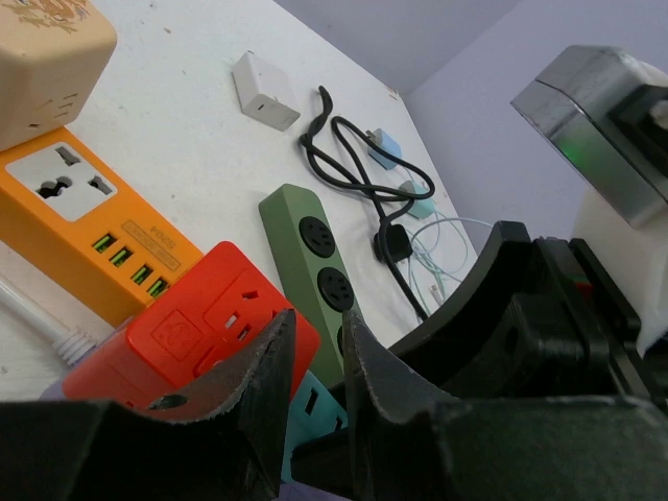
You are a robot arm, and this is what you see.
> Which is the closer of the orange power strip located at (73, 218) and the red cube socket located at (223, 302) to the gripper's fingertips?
red cube socket
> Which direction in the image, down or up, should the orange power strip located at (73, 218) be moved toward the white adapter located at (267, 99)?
up
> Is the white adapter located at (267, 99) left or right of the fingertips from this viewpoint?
left
